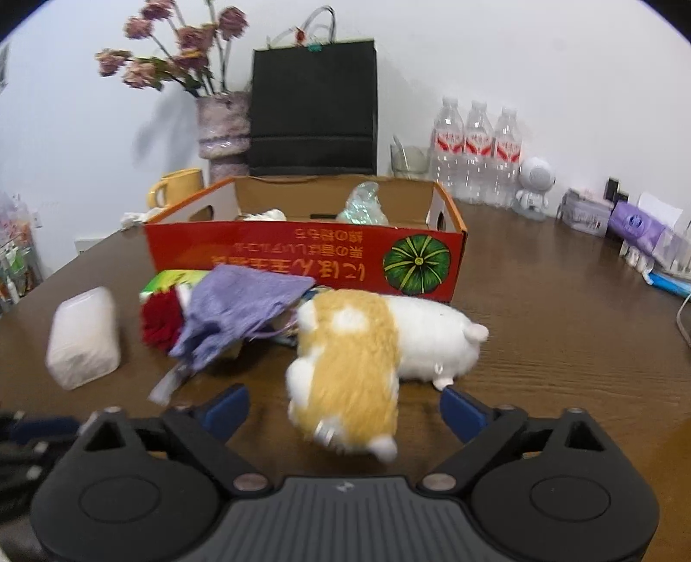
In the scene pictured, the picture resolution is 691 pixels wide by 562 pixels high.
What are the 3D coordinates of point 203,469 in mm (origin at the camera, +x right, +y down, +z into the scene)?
(-32, 35, 60)

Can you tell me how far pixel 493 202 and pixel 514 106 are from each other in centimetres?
23.2

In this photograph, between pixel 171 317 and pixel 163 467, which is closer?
pixel 163 467

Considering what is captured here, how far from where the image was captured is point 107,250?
435 mm

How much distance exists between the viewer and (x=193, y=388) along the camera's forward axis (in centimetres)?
20.4

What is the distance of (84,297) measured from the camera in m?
0.225

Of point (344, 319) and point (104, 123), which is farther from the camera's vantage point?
point (104, 123)

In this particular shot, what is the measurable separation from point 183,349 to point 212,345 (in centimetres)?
2.6

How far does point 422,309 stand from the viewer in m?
0.199

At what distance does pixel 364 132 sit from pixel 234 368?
1.638 feet

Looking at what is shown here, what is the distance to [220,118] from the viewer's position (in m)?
0.549

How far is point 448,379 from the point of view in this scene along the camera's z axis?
0.203 m

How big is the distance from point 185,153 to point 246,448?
0.854 m

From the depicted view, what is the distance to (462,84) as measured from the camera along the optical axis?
0.524m

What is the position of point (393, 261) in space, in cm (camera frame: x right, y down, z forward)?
(4.1, -4.4, 27.8)

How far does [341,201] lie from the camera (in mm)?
474

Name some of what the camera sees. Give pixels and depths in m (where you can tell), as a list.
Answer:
- white tissue (265,214)
- yellow-and-white plush toy (354,363): 0.157 m
- crumpled clear wrapper (360,205)

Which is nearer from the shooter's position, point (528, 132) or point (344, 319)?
point (344, 319)
